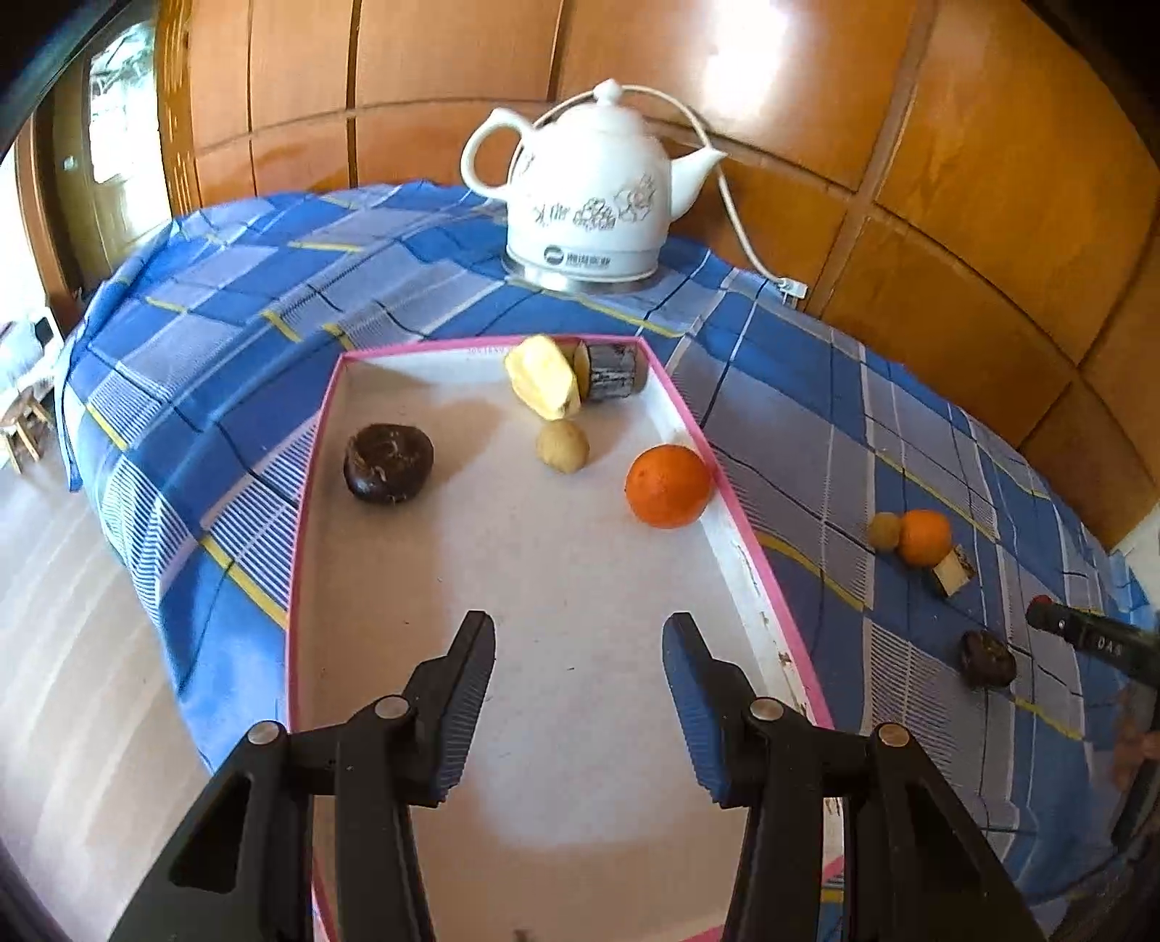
> So which one is bigger in real life, the small tan fruit at pixel 562,446 or the tangerine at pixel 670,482?
The tangerine.
> Imagine someone sliding the tangerine over to the dark round fruit at pixel 388,462. Right or left, in the image?
Left.
> So to get the small tan fruit at pixel 562,446 to the pink-rimmed tray at pixel 578,825, are we moving it closer to the camera or farther from the camera?
Closer.
> The dark round fruit at pixel 388,462 is the destination. Which way should the pink-rimmed tray at pixel 578,825 be pushed: left or right?
Left.
> The pink-rimmed tray at pixel 578,825 won't move. To reach it, does the dark round fruit at pixel 388,462 go up or down in the image?
Down.
> To get to the pink-rimmed tray at pixel 578,825, does the tangerine need to travel up or down in the frame?
Down.
